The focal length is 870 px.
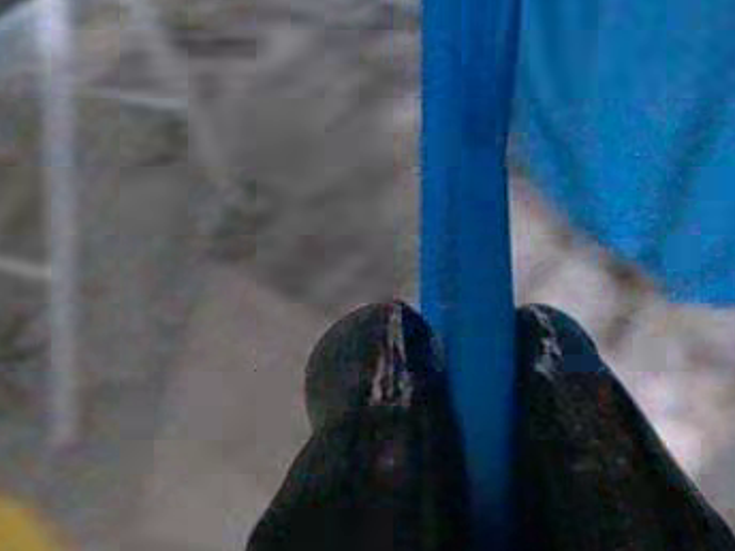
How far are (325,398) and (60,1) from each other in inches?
30.80

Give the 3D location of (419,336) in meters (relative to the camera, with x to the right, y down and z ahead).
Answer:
(0.005, 0.006, 0.082)

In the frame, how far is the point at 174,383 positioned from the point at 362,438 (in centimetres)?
89.5

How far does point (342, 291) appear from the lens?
1.01 metres

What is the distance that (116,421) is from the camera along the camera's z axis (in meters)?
0.91

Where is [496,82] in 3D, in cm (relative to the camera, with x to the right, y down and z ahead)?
(1.2, -1.8, 8.4)

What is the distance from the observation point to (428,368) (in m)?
0.08

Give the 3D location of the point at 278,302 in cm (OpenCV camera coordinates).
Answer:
(-10.0, 3.1, 100.2)

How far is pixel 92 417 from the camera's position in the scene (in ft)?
2.99

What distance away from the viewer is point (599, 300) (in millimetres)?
963

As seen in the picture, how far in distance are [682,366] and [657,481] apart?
2.896 feet

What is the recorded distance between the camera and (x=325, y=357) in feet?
0.29

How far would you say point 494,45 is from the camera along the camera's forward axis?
83 millimetres

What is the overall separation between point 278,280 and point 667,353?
0.45 m

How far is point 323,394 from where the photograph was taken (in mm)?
82

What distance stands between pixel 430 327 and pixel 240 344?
0.89 m

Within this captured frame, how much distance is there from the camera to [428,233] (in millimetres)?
86
